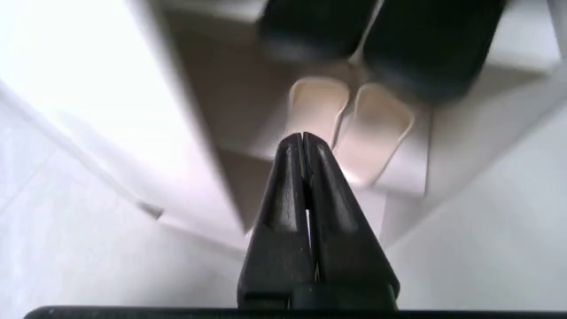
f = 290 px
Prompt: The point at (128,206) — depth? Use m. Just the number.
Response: 0.789

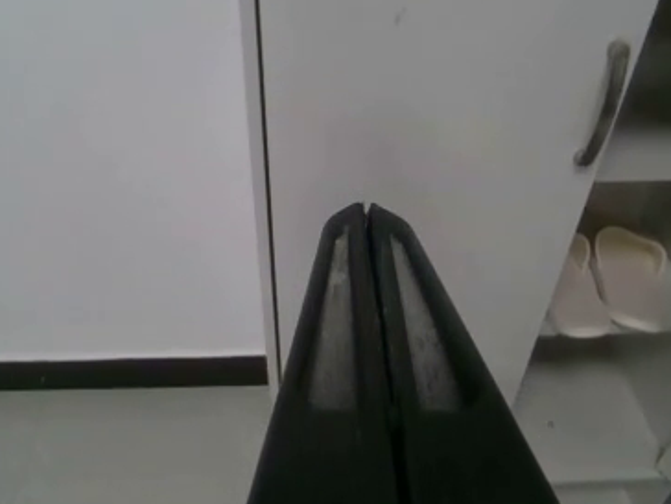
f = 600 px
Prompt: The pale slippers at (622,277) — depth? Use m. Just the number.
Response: 0.669

